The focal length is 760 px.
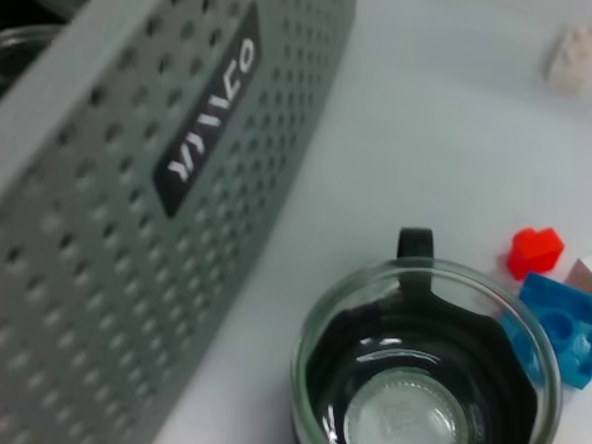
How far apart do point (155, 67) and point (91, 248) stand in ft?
0.129

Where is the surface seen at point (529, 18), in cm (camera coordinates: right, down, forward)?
(10.8, -9.4, 35.4)

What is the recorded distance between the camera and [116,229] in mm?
166

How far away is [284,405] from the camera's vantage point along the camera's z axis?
0.836 ft

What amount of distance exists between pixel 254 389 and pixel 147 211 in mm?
102

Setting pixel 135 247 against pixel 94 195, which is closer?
pixel 94 195

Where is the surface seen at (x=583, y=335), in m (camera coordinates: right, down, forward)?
(0.097, 0.038, 0.255)

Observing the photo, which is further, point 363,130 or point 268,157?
point 363,130

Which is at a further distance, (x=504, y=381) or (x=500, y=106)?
(x=500, y=106)

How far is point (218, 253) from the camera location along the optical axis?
0.230 meters

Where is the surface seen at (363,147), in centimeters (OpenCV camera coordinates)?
(2.8, -3.0, 31.4)

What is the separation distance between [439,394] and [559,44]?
180 mm

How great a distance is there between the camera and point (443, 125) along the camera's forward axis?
32.0 centimetres

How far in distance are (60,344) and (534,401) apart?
5.33 inches

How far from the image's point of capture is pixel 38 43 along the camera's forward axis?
0.898 feet

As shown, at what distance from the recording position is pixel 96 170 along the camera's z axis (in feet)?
0.496

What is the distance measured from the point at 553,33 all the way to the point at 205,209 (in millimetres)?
214

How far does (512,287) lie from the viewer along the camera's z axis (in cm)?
27.8

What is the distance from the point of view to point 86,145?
0.475 ft

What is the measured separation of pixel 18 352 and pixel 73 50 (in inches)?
2.35

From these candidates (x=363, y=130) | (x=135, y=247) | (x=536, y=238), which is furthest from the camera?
(x=363, y=130)

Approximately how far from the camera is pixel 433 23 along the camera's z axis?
0.354 meters

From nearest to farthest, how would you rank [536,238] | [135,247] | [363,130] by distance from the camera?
[135,247] < [536,238] < [363,130]
